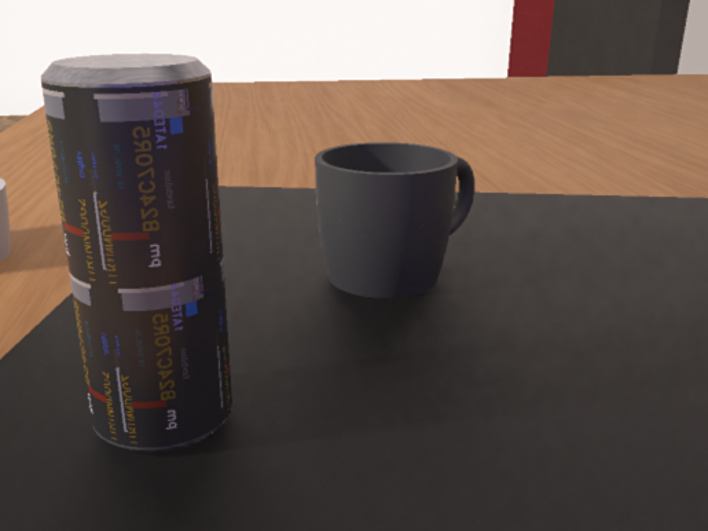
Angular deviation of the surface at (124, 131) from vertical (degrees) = 0
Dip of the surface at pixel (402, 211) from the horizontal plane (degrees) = 88
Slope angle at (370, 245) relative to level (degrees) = 84
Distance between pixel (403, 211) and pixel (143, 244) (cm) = 16.8
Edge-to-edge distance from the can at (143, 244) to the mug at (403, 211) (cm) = 11.0
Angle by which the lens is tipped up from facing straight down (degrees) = 69
